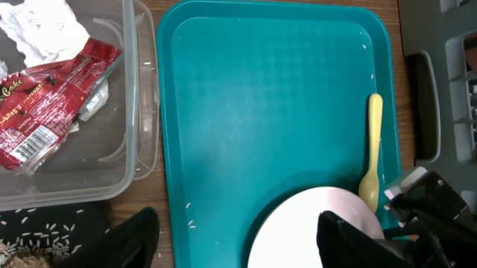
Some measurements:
Question: Is the red wrapper right of the gripper or left of it?
Answer: In this image, the red wrapper sits on the gripper's left.

Question: From this vantage point, how far off is the teal tray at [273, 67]? Report lengths in cm.
Answer: The range from the camera to the teal tray is 29.7 centimetres.

Question: How much does the wrist need to advance for the fingertips to be even with the red wrapper? Report lengths in cm.
Answer: The red wrapper lies ahead of the gripper tips, along the gripper axis, by 12.5 centimetres.

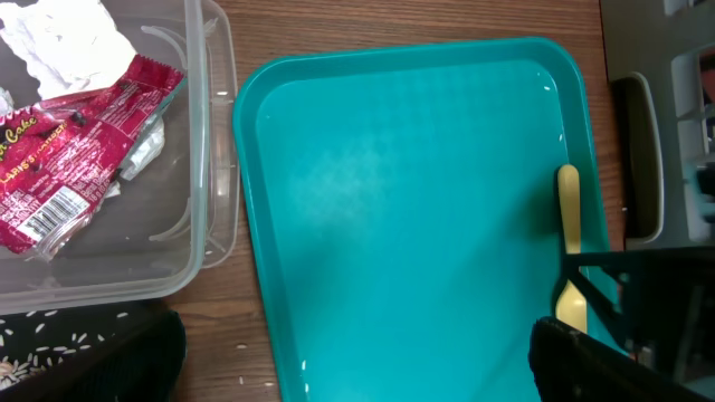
Question: Is the teal tray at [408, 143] right of the gripper or left of it?
Answer: In this image, the teal tray sits on the gripper's right.

Question: From this vantage point, how far off is the red wrapper at [70, 135]? Report lengths in cm.
Answer: The range from the camera to the red wrapper at [70, 135] is 20.1 centimetres.

Question: How much does the wrist need to advance for the fingertips to be even with the teal tray? Report lengths in cm.
Answer: The teal tray lies ahead of the gripper tips, along the gripper axis, by 21.5 centimetres.

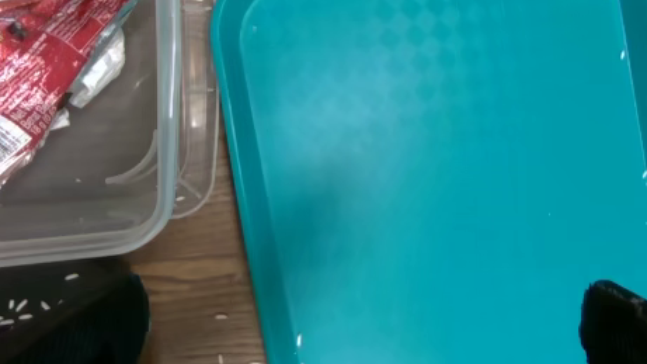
Question: Is the red wrapper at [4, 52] right of the gripper or left of it?
Answer: In this image, the red wrapper sits on the gripper's left.

Question: From this vantage point, how far off is the red wrapper? Report lengths in cm.
Answer: The range from the camera to the red wrapper is 20.1 centimetres.

Question: How much does the wrist need to advance for the fingertips to be even with the teal tray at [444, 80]? Report lengths in cm.
Answer: The teal tray lies ahead of the gripper tips, along the gripper axis, by 21.1 centimetres.

